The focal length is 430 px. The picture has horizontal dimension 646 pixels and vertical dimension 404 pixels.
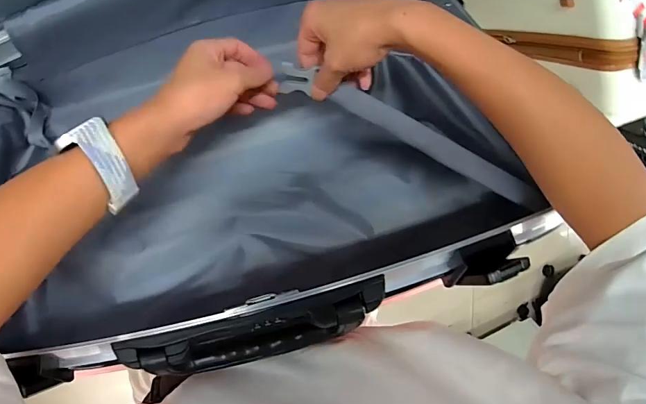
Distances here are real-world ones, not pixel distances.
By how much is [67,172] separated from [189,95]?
0.342 feet

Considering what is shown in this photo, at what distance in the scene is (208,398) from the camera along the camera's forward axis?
0.285 meters

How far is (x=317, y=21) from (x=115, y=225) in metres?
0.314

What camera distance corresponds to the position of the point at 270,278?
0.433 metres

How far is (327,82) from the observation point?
1.181 feet

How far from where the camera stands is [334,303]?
0.283m

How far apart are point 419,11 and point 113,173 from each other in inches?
9.30

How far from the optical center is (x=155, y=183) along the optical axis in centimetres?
47.8

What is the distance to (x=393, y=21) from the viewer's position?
281 millimetres

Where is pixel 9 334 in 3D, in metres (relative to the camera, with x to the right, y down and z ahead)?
(-0.339, 0.156, 0.366)

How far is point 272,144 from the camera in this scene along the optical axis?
49.2 cm

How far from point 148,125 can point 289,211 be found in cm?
21.6

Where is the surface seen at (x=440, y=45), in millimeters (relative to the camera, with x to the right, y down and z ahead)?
(84, -103, 271)

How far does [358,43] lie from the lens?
0.307 meters

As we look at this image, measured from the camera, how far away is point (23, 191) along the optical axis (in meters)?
0.209

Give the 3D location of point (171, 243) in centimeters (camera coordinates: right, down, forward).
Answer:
(-16.0, 4.5, 43.7)

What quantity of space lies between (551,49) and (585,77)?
114 mm
